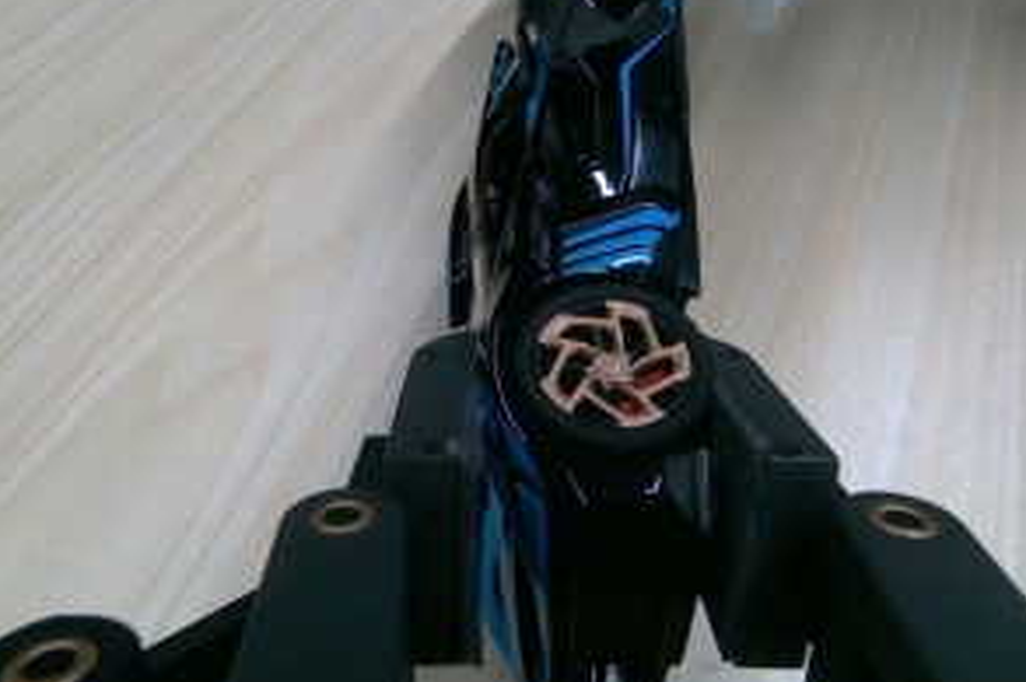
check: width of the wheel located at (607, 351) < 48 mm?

yes

